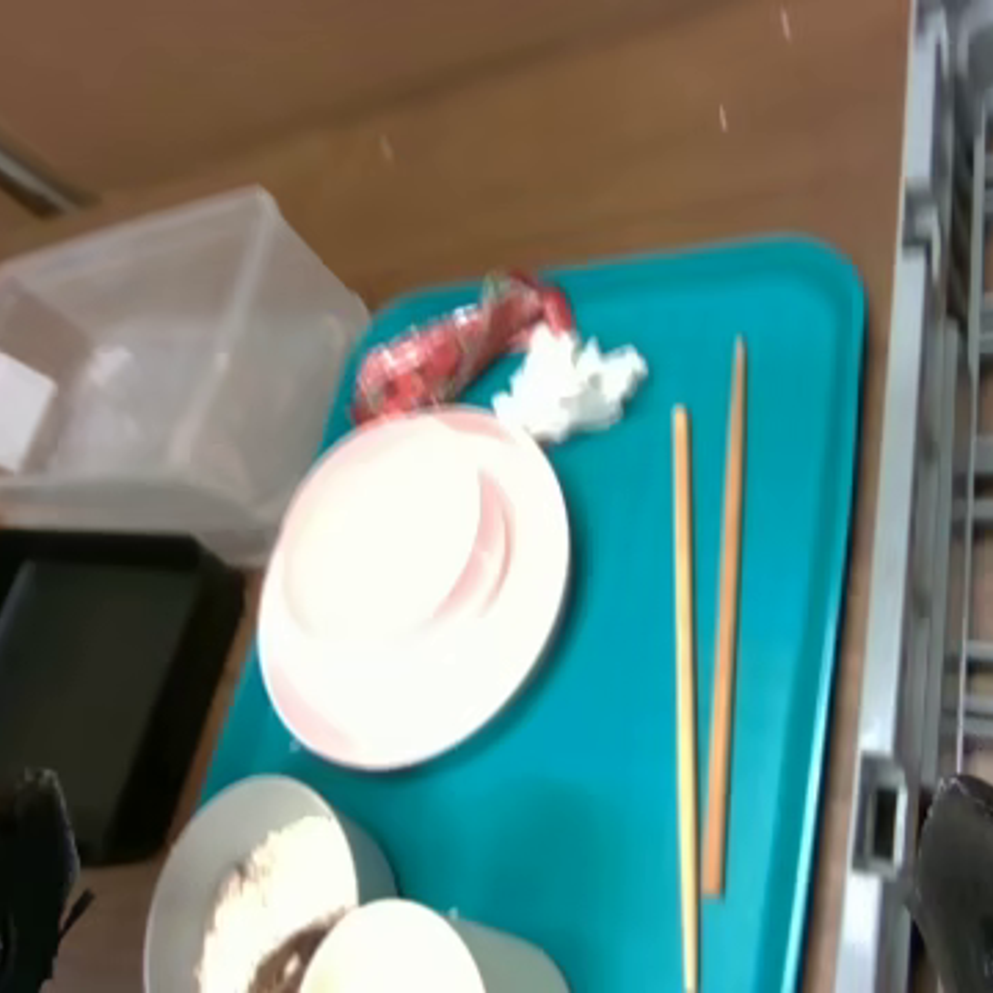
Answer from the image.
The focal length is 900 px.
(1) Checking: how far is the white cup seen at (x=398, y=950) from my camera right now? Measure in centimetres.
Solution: Approx. 29.3 cm.
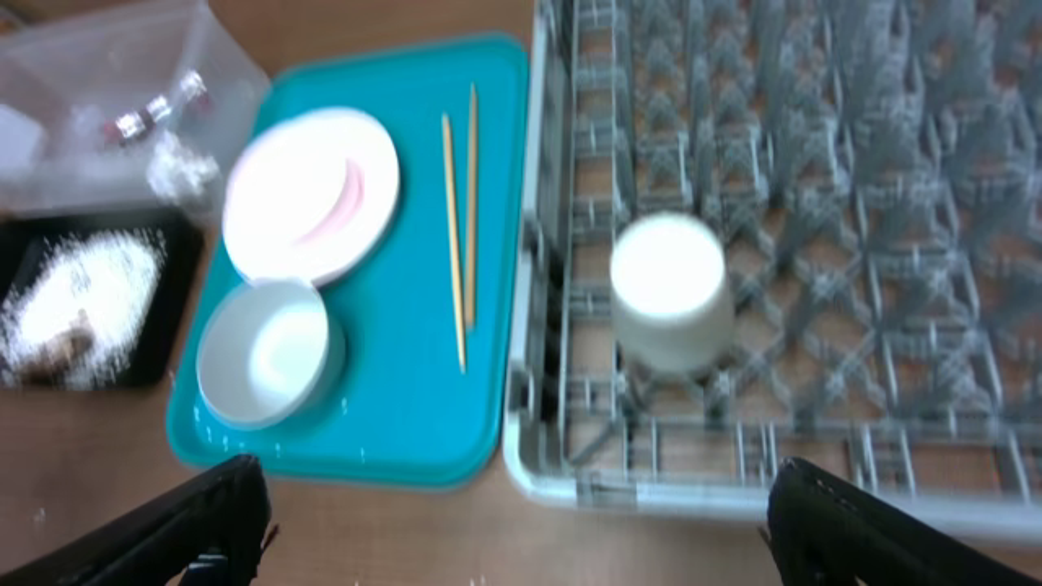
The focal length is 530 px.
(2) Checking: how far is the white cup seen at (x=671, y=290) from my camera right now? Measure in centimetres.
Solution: Approx. 25.4 cm.
